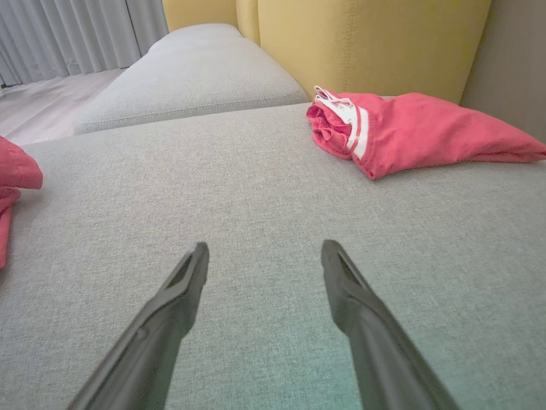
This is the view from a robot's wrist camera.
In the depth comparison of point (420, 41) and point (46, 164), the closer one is point (46, 164).
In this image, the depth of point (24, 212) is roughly 228 mm.
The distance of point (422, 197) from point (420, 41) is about 475 mm.
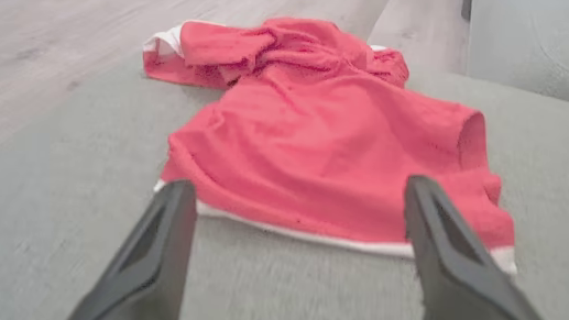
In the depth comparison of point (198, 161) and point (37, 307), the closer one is point (37, 307).
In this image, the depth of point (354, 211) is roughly 276 mm.
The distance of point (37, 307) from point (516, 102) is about 385 mm.
